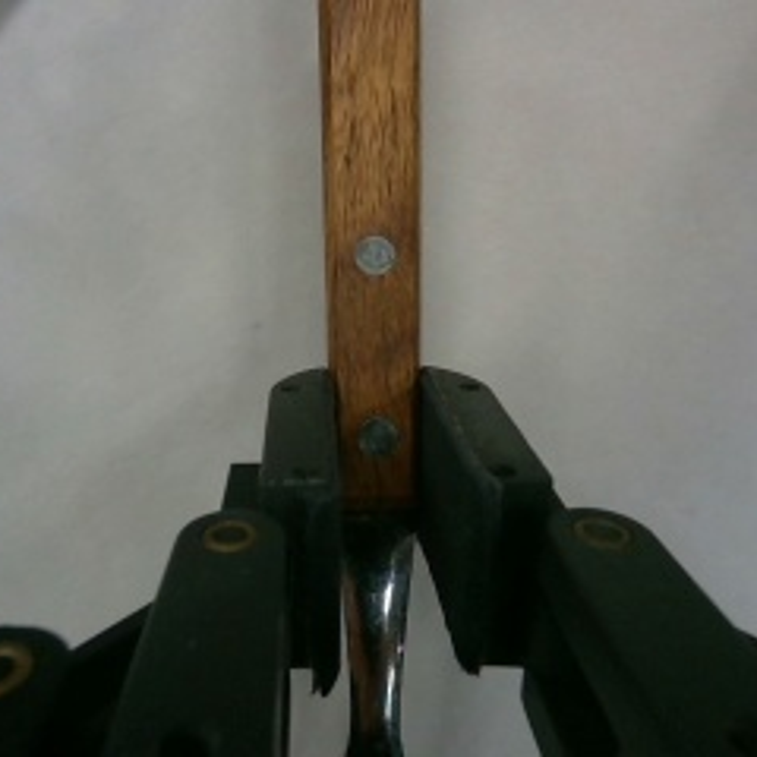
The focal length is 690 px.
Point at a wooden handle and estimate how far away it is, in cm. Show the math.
Pixel: (370, 219)
Edge pixels: (326, 253), (417, 253)
Apparent size = 417 - 326 = 91 px
True size ≈ 1.2 cm
Depth = focal length * true size / apparent size = 690 * 1.2 / 91 = 9.1 cm
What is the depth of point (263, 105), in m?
0.13
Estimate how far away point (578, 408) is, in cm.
12.5
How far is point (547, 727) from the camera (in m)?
0.07
